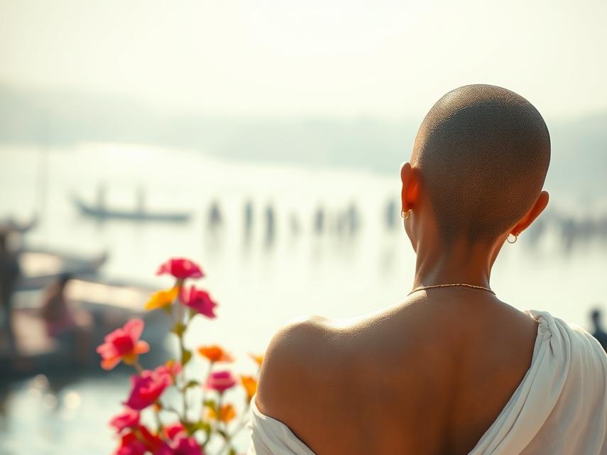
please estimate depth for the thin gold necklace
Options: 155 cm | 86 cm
155 cm
